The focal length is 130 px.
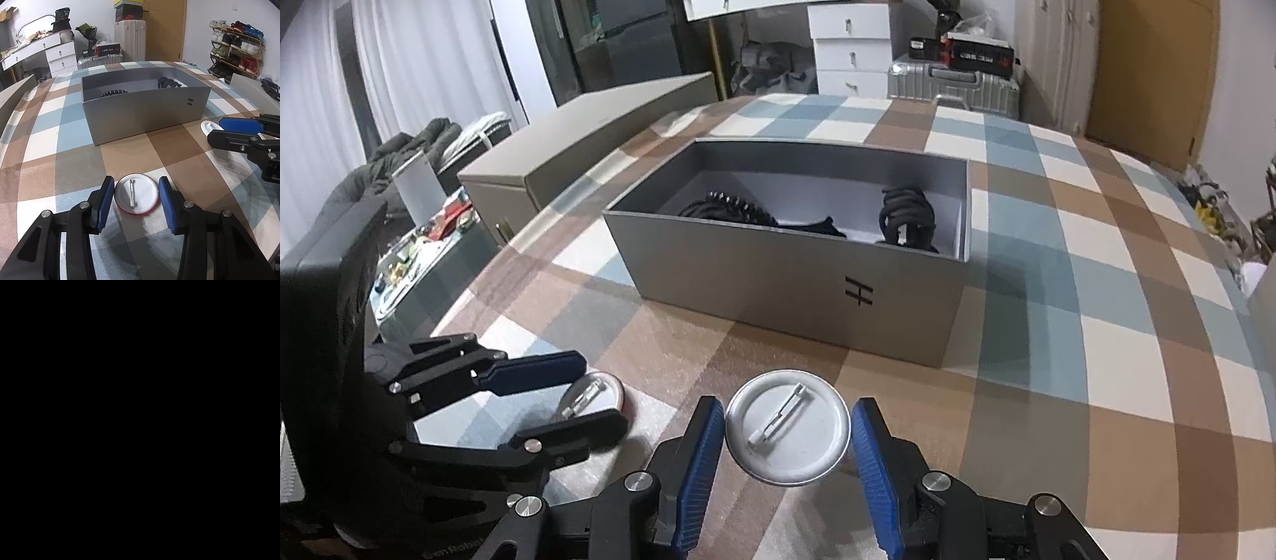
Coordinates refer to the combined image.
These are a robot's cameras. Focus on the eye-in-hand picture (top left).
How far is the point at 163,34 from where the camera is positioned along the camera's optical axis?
1634mm

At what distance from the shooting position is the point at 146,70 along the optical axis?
21.5 cm

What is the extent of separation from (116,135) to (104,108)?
0.045m

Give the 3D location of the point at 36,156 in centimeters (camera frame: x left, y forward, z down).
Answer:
(14.8, 14.8, 2.2)

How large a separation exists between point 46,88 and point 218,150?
46.3cm

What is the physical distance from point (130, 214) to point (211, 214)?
7.2 cm

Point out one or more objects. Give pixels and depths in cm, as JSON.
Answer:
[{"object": "red-rimmed pin badge", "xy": [136, 195], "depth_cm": 11.6}]

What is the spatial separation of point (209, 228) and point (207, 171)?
9.4cm

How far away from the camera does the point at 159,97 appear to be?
152 mm

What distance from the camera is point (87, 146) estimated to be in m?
0.165

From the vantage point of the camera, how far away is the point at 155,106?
6.29 inches

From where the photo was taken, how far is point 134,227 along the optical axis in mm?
100

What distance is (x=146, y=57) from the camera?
187.5cm

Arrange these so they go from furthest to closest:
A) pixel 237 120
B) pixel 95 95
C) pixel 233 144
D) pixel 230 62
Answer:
pixel 230 62 > pixel 95 95 > pixel 237 120 > pixel 233 144

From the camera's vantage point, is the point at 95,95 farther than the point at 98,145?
Yes

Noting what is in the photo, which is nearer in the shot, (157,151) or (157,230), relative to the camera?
(157,230)

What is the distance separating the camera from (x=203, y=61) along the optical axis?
1621mm

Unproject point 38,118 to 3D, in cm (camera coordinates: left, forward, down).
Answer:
(20.6, 21.2, -4.8)
